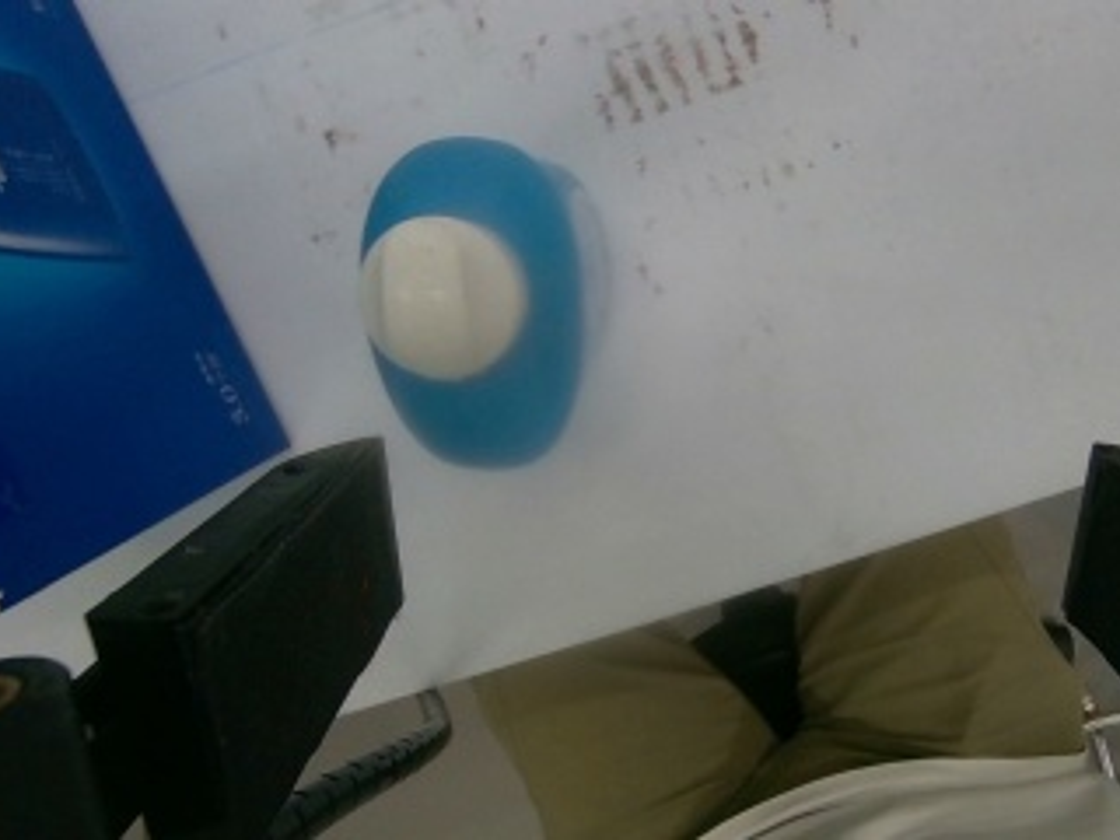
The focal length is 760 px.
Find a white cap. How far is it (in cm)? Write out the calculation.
Position in the image: (439, 274)
Endpoints: (362, 299), (526, 299)
Apparent span = 526 - 362 = 164 px
Physical span ~ 3.3 cm
Distance = focal length * physical span / apparent span = 760 * 3.3 / 164 = 15.3 cm
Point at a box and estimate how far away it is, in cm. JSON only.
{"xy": [89, 400], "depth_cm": 25.3}
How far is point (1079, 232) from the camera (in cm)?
33.8
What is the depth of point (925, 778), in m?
0.44
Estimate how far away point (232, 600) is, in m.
0.06
